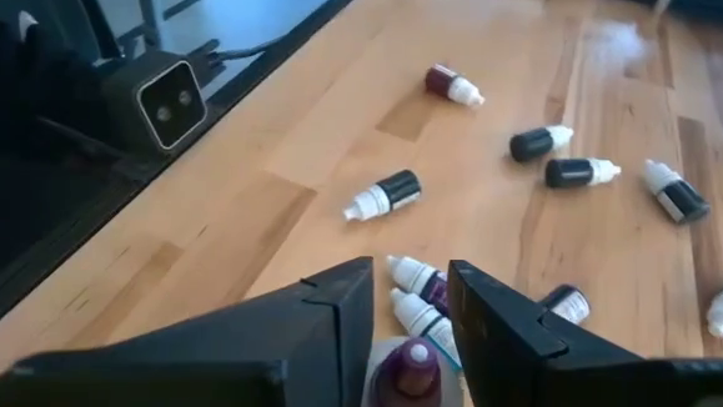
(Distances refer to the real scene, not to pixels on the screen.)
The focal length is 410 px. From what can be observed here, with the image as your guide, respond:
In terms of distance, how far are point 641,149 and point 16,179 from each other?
0.417 meters

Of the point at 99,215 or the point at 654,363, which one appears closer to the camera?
the point at 654,363

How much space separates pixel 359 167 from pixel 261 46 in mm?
163

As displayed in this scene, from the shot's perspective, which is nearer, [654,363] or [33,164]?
[654,363]

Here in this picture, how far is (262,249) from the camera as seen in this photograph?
0.736ft

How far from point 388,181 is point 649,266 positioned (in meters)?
0.159

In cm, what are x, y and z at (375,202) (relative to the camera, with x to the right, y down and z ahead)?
(0.8, 0.0, 23.0)

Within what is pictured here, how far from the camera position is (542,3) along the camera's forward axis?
443 millimetres

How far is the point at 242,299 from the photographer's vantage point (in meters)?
0.205

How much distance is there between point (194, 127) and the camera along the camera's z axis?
0.875ft

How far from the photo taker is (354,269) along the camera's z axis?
0.318 feet

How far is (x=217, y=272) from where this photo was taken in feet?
0.701

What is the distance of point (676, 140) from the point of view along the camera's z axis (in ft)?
0.986

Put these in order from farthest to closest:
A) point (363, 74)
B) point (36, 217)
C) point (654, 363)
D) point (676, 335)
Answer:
point (363, 74) → point (36, 217) → point (676, 335) → point (654, 363)

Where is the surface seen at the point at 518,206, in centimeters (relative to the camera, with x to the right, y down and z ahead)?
(9.9, 0.2, 25.1)

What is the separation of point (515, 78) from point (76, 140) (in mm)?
332

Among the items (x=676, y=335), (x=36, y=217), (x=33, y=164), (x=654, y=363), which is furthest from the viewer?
(x=33, y=164)

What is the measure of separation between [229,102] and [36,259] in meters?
0.151

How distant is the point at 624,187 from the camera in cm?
26.5

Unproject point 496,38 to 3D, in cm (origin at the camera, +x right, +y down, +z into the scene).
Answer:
(13.1, -16.0, 38.7)

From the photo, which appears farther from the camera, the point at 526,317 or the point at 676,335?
the point at 676,335

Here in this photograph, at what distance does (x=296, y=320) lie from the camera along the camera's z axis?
6.0 centimetres

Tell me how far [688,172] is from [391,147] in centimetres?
21.3
